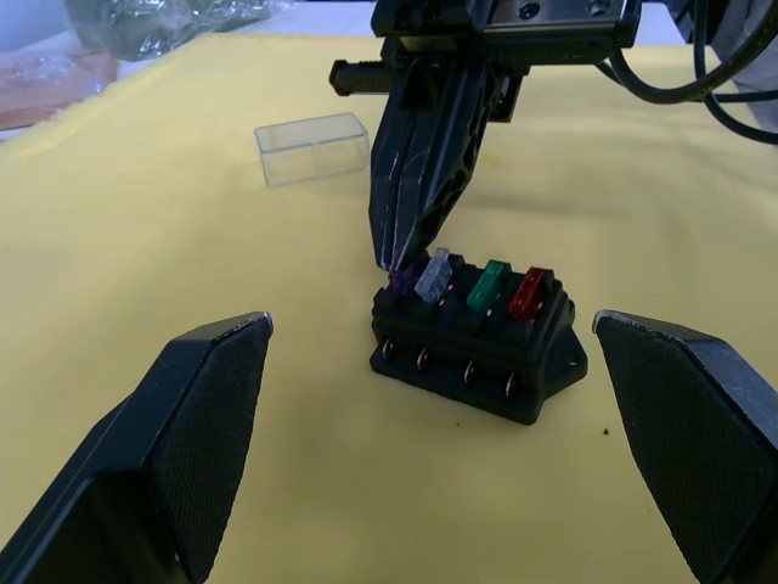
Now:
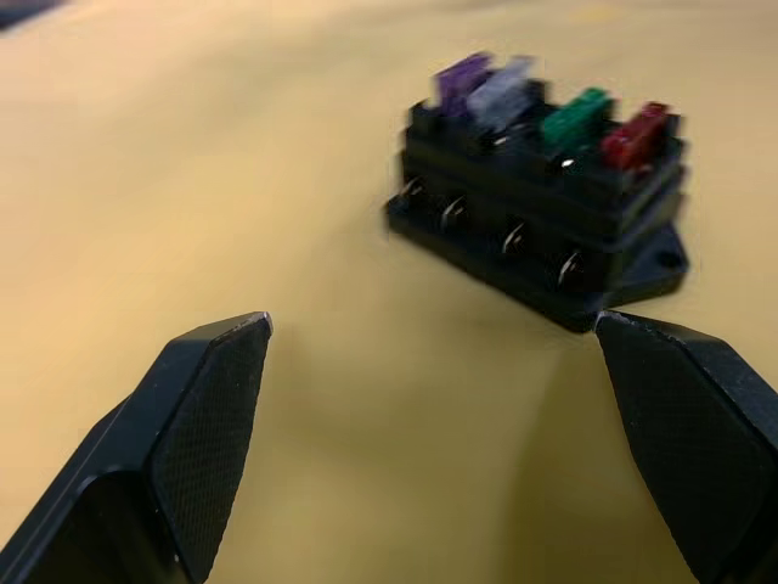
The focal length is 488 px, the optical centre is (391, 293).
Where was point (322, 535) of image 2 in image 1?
out of view
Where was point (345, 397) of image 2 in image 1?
[381, 518]
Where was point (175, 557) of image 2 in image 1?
on the gripper
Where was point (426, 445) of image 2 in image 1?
[452, 549]
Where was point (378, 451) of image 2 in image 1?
[419, 560]
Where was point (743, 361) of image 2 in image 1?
on the gripper
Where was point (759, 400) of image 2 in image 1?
on the gripper
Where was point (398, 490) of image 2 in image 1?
out of view
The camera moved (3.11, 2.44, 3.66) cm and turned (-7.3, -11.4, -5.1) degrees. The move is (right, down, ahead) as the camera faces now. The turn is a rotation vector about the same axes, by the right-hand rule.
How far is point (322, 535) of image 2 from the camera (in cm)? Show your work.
Match in image 1: out of view, so can't triangulate
Depth: about 8.8 cm
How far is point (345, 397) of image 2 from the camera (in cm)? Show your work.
Match in image 1: (381, 518)
Lens distortion: small
With the camera's turn undone = (381, 518) rotated by (7.3, 11.4, 5.1) degrees = (460, 451)
Disparity in x = 460 - 345 = 115 px
Pixels from centre = 460 - 391 = 69 px
Depth = (focal length * move right - pixels from centre * move ahead) / disparity = (488 * 3.11 - 69 * 3.66) / 115 = (1517.68 - 252.54) / 115 = 1265.14 / 115 = 11.0 cm
